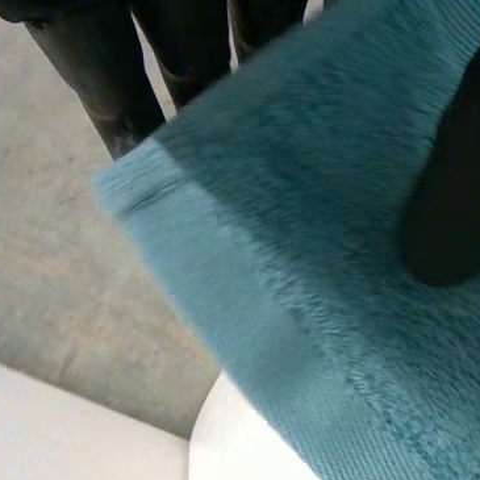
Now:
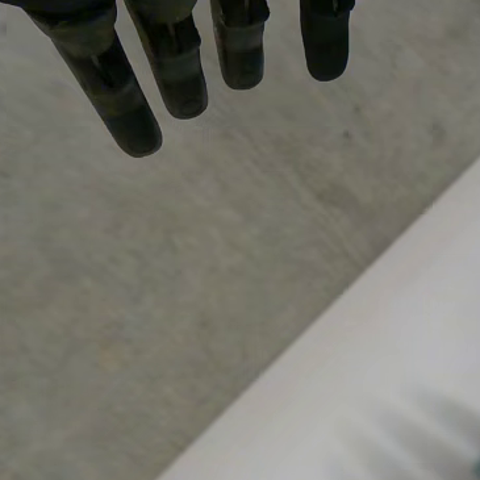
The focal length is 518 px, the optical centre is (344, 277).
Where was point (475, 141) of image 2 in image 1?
out of view
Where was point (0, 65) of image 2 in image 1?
out of view
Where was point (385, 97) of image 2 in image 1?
out of view
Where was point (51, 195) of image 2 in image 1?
out of view
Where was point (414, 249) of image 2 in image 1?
out of view
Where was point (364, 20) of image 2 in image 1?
out of view
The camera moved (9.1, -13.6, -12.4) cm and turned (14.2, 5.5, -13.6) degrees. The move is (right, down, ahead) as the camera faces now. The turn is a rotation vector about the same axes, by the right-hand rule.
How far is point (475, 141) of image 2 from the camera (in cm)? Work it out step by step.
Same point in image 1: out of view, so can't triangulate
Depth ~ 75.8 cm
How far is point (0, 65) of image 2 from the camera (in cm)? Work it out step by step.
Same point in image 1: out of view, so can't triangulate
Depth ~ 55.7 cm
